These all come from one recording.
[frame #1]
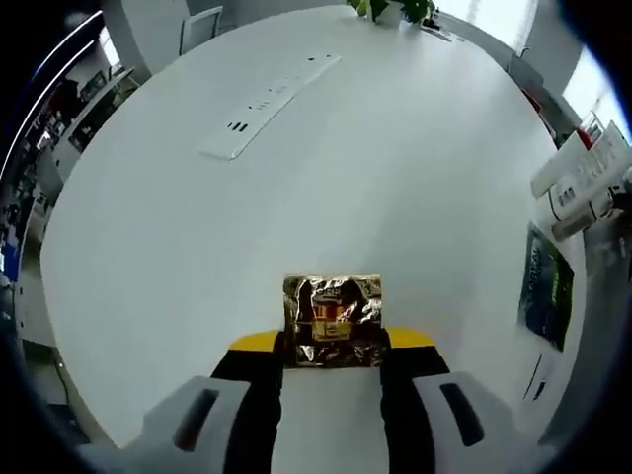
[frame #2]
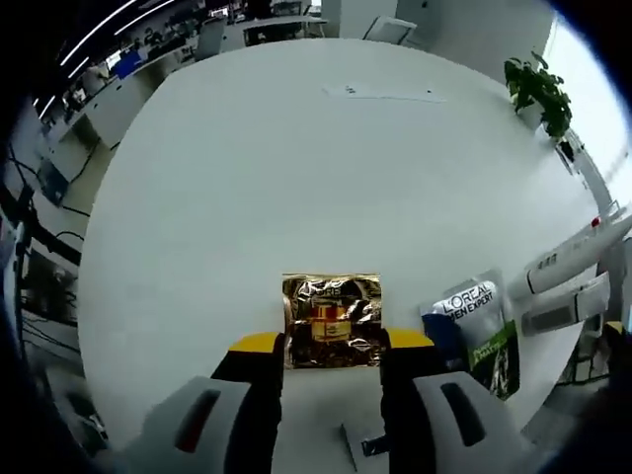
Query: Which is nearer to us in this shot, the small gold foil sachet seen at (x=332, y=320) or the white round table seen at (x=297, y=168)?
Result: The small gold foil sachet.
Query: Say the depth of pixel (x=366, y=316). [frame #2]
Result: 11.6 centimeters.
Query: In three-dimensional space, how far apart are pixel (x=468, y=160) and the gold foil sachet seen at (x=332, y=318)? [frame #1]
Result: 21.3 centimeters.
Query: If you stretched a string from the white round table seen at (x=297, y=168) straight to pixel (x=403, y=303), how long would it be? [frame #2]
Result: 16.5 centimeters.
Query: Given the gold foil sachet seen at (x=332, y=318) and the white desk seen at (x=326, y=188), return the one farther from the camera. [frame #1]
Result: The white desk.
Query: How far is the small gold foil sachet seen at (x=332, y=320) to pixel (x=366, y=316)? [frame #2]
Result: 2.1 centimeters.
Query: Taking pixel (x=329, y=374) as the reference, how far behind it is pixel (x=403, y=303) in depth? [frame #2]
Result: 2.4 centimeters.
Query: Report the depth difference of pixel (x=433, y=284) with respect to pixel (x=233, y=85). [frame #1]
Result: -10.0 centimeters.
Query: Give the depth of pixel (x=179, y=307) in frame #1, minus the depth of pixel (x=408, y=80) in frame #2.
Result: -22.9 centimeters.
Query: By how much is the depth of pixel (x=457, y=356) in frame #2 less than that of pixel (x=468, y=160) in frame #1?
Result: 5.0 centimeters.
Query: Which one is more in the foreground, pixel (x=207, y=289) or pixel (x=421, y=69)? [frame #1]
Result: Pixel (x=207, y=289).
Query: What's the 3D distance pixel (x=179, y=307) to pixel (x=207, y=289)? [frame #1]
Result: 3.2 centimeters.
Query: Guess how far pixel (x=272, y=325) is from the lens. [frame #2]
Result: 14.3 centimeters.
